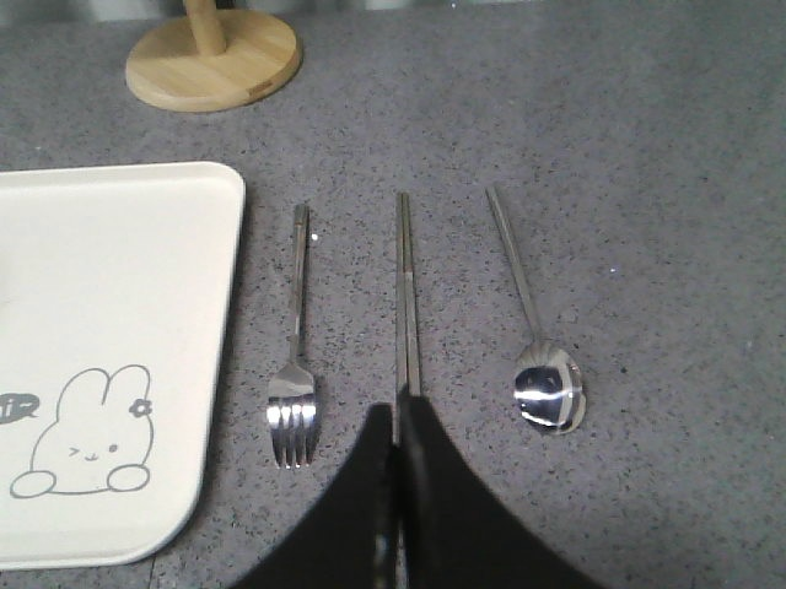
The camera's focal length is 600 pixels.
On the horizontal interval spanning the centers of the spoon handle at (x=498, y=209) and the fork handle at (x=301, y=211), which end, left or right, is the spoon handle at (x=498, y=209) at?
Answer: Right.
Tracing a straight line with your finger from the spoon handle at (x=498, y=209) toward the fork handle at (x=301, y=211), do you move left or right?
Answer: Left.
